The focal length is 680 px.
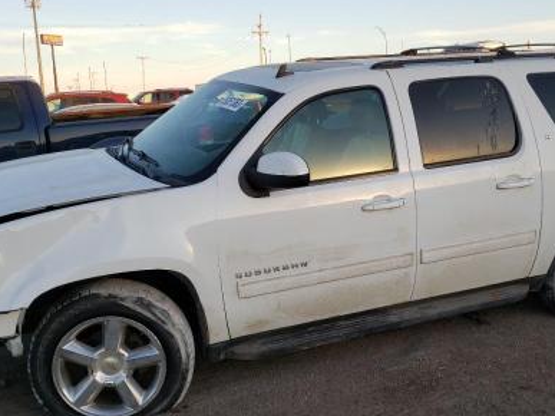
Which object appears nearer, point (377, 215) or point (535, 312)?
point (377, 215)

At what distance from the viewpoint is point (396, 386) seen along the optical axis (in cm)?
384

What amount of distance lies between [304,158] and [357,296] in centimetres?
86

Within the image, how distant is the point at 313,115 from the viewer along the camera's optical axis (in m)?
3.85

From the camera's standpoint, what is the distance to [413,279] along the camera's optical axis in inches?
159

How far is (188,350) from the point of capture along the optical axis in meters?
3.62

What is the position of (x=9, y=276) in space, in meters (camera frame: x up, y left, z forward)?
(-0.33, 1.27, 3.32)

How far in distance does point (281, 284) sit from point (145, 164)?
111 centimetres

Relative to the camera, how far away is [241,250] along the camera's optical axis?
11.9 ft

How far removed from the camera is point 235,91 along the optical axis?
14.2 feet

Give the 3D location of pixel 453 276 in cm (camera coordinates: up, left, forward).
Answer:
(-42, -110, 418)

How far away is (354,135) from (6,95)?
5.34 m

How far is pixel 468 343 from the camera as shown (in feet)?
14.4

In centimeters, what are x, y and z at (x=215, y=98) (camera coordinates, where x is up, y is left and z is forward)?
(70, 39, 443)

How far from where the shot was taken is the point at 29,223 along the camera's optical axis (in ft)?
11.0

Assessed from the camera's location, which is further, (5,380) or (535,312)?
(535,312)

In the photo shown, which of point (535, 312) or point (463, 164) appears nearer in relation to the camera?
point (463, 164)

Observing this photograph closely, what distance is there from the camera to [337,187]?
3777 mm

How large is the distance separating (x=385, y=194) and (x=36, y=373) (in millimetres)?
2061

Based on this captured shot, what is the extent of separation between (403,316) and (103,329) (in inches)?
68.5

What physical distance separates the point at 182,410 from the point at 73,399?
0.57m
